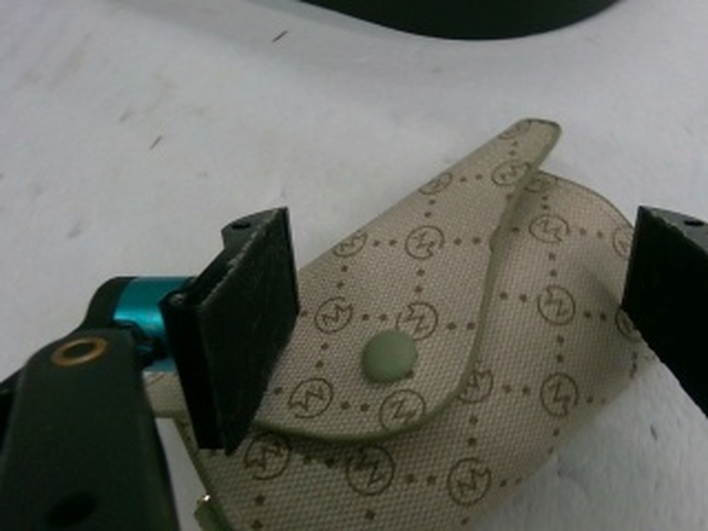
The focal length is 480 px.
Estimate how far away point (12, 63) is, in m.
0.15
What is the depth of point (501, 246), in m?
0.09
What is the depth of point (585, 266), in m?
0.10
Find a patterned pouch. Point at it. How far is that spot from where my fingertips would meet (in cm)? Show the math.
Where the fingertips would meet: pixel (459, 293), depth ≈ 11.2 cm
Patterned pouch: pixel (430, 366), depth ≈ 9.5 cm
Ahead = object depth − fingertip depth = 9.5 − 11.2 = -1.7 cm
Right of the fingertips ≈ -0.7 cm
Down from the fingertips ≈ 1.3 cm
Total distance = √(ahead² + right² + down²) = √((-1.7)² + (-0.7)² + 1.3²) = 2.3 cm
